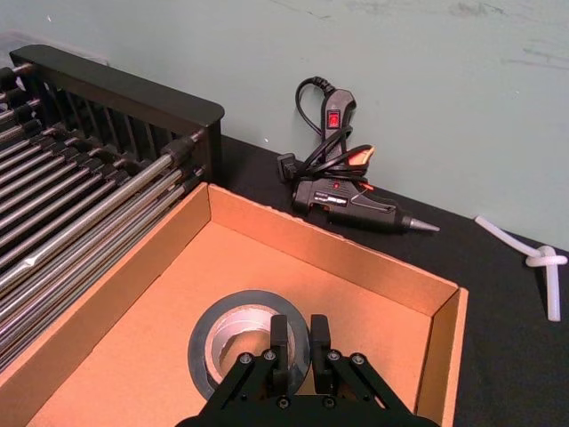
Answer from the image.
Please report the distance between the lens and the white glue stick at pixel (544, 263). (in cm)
26.9 centimeters.
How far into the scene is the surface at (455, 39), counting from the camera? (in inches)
9.3 inches.
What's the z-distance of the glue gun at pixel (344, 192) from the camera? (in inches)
11.5 inches.
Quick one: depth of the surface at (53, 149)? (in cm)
33.2 centimeters.
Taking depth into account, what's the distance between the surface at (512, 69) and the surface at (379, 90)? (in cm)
9.2 centimeters.
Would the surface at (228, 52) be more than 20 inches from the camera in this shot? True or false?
False.
